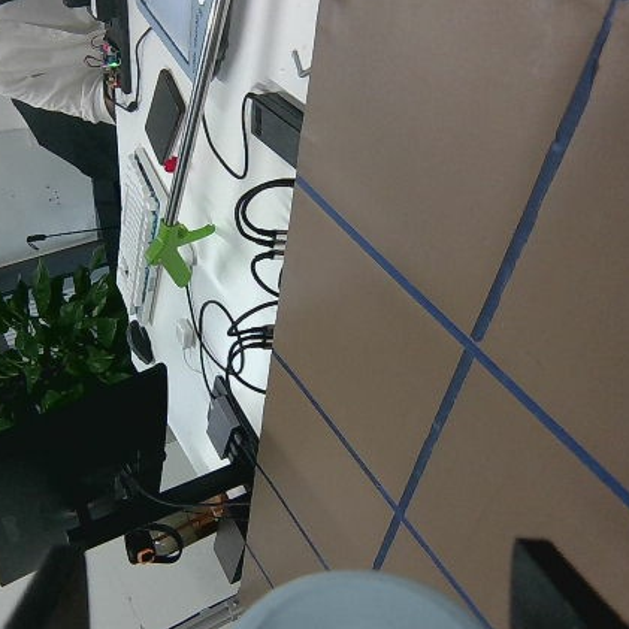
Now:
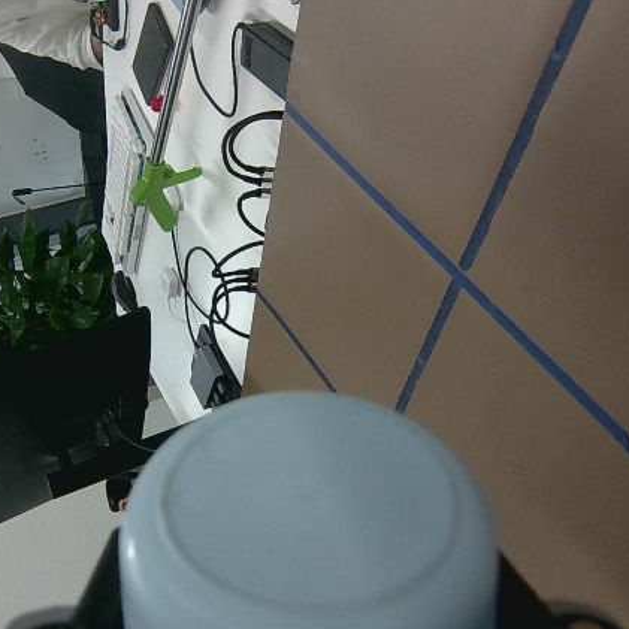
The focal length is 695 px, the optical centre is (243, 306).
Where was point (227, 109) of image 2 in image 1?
[239, 172]
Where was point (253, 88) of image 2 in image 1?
[263, 155]
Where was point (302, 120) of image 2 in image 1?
[313, 191]
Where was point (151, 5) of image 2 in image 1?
[162, 71]
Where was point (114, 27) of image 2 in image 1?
[126, 90]
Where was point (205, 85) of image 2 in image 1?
[217, 149]
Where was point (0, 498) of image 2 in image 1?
[20, 554]
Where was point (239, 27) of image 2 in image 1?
[249, 97]
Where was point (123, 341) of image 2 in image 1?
[140, 402]
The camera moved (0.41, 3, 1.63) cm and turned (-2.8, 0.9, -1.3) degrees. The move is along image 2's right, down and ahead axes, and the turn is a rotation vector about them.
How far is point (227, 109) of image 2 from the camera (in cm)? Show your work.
In image 1: (239, 172)
Lens distortion: small
Without the rotation = (239, 172) rotated by (2.8, -0.9, 1.3) degrees = (231, 136)
Shift in y = 136 − 109 = 27 px
Pixels from centre = 136 − 306 = -170 px
Depth = (focal length × move down − pixels from centre × move ahead) ÷ shift = (695 × 3 − (-170) × 1.63) ÷ 27 = (2085 − (-277.1)) ÷ 27 = 2362.1 ÷ 27 = 87.5 cm
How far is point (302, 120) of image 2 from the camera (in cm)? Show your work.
In image 1: (313, 191)
Lens distortion: small
Without the rotation = (313, 191) rotated by (2.8, -0.9, 1.3) degrees = (306, 158)
Shift in y = 158 − 120 = 38 px
Pixels from centre = 158 − 306 = -148 px
Depth = (focal length × move down − pixels from centre × move ahead) ÷ shift = (695 × 3 − (-148) × 1.63) ÷ 38 = (2085 − (-241.24)) ÷ 38 = 2326.24 ÷ 38 = 61.2 cm
